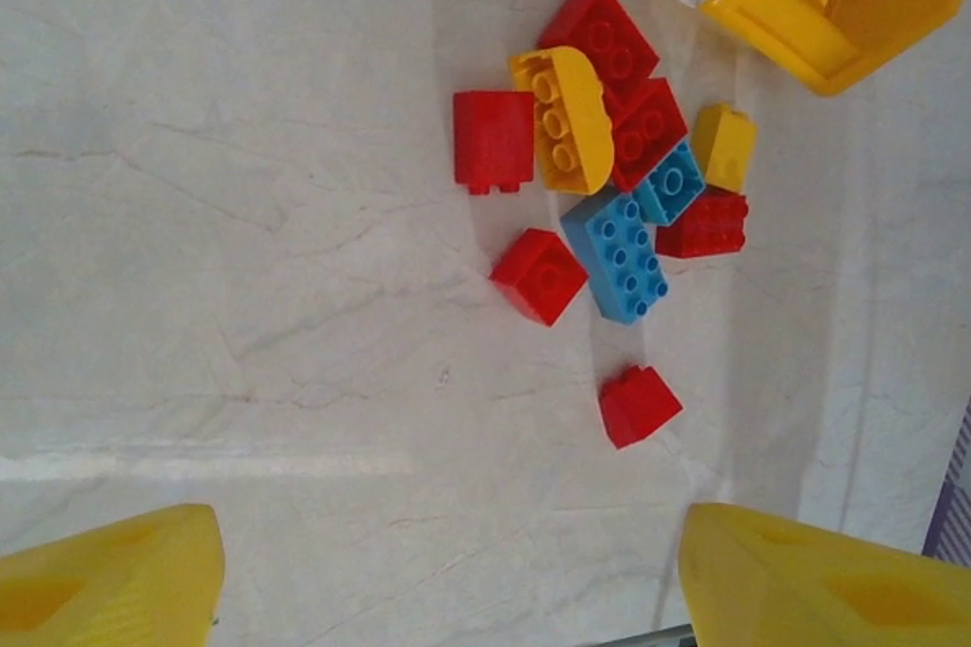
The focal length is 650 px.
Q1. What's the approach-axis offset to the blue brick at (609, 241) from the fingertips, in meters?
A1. 0.220

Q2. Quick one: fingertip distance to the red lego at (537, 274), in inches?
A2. 8.0

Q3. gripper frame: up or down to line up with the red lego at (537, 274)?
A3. down

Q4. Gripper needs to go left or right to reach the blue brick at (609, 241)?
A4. right

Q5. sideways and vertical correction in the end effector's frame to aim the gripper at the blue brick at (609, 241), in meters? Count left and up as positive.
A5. (-0.078, -0.040)

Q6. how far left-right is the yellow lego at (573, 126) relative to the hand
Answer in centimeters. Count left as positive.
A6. -5.3

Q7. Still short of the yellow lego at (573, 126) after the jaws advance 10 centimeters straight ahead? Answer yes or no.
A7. Yes

